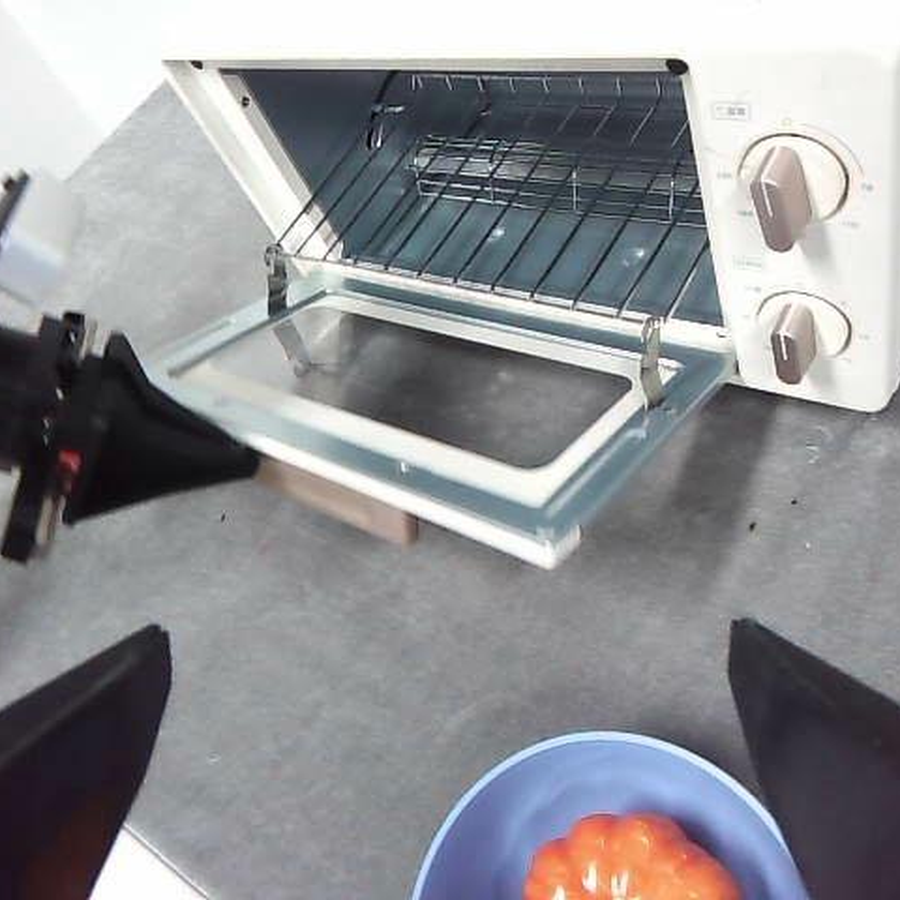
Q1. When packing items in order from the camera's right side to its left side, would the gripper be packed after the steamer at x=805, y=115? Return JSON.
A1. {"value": "yes"}

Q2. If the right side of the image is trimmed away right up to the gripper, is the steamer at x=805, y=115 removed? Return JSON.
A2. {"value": "yes"}

